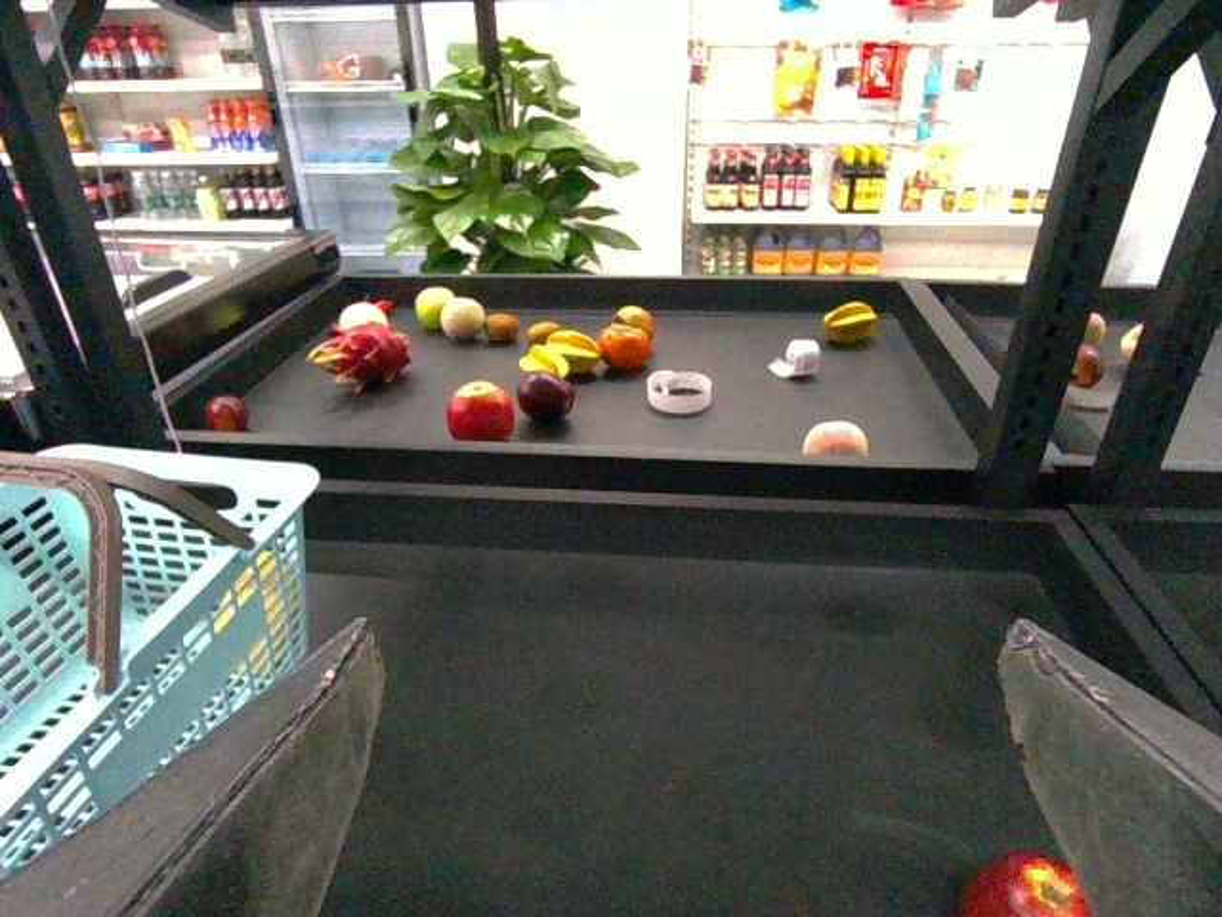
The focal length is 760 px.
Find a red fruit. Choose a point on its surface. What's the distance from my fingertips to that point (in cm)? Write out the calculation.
Where the fingertips would meet: at (671, 638), depth ≈ 10.0 cm
Red fruit: at (367, 354), depth ≈ 119.5 cm
Forward = object depth − fingertip depth = 119.5 − 10.0 = 109.5 cm
Right of the fingertips ≈ -39.2 cm
Down from the fingertips ≈ -20.1 cm
Distance = √(forward² + right² + down²) = √(109.5² + (-39.2)² + (-20.1)²) = 118.0 cm
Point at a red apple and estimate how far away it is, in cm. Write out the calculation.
Pixel: (478, 409)
Edges: (447, 410), (512, 410)
Size in the image = 512 − 447 = 65 px
True size ≈ 8.8 cm
Depth = focal length × true size / size in the image = 760 × 8.8 / 65 = 102.9 cm
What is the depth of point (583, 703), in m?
0.656
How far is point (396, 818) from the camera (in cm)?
56.6
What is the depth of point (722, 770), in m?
0.596
